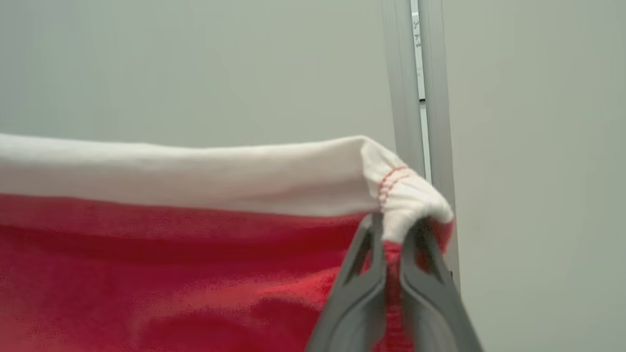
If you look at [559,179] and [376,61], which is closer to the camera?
[559,179]

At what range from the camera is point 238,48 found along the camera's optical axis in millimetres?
638

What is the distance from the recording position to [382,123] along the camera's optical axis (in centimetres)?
55.1

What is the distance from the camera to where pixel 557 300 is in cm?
47.4

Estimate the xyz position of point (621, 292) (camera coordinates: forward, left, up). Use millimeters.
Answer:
(437, -380, -144)

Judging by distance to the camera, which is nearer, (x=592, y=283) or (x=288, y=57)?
(x=592, y=283)

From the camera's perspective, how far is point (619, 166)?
42.6cm

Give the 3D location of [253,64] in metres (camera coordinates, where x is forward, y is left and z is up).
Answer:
(0.630, 0.086, 0.166)

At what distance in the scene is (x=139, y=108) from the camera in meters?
0.738

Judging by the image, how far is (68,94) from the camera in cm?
81.0

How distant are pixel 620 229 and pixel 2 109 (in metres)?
1.109

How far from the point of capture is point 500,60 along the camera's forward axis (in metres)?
0.478

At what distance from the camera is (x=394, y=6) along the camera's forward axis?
52.7 cm

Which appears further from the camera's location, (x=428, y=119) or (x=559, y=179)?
(x=428, y=119)

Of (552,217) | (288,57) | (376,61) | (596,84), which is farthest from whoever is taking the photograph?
(288,57)

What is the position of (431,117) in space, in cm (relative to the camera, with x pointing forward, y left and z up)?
(52.7, -16.0, 7.8)

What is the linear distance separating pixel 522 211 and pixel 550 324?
0.514ft

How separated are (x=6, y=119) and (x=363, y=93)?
2.486ft

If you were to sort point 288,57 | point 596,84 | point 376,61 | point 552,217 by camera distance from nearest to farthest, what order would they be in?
point 596,84
point 552,217
point 376,61
point 288,57

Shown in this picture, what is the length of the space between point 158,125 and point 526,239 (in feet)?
1.978

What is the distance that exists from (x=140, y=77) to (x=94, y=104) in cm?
12.1

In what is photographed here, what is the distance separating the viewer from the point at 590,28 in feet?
1.393

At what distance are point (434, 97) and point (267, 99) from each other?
0.250 m
